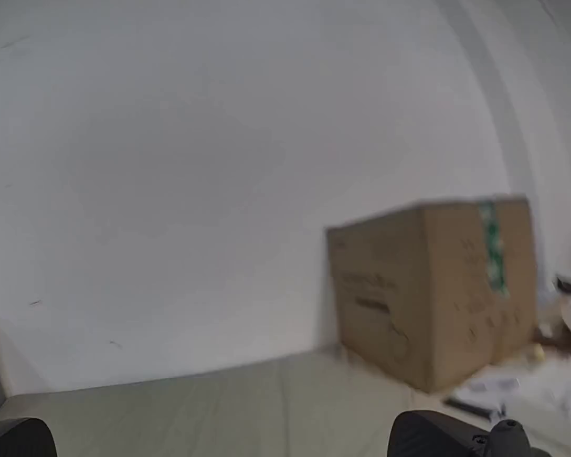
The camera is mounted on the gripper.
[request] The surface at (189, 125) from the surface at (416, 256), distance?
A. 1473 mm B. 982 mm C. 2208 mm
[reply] B.
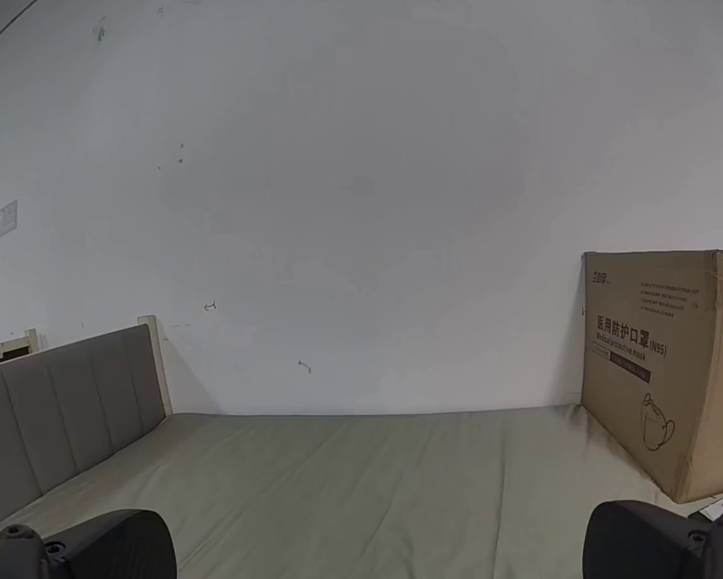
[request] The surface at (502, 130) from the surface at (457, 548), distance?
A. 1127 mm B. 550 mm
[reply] A.
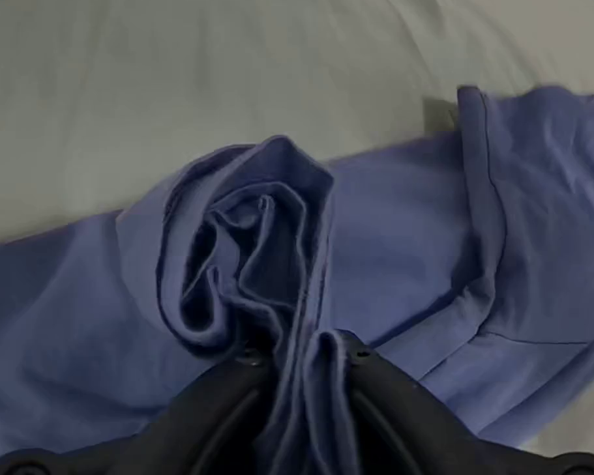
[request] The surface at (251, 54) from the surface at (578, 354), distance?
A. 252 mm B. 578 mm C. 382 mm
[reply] A.
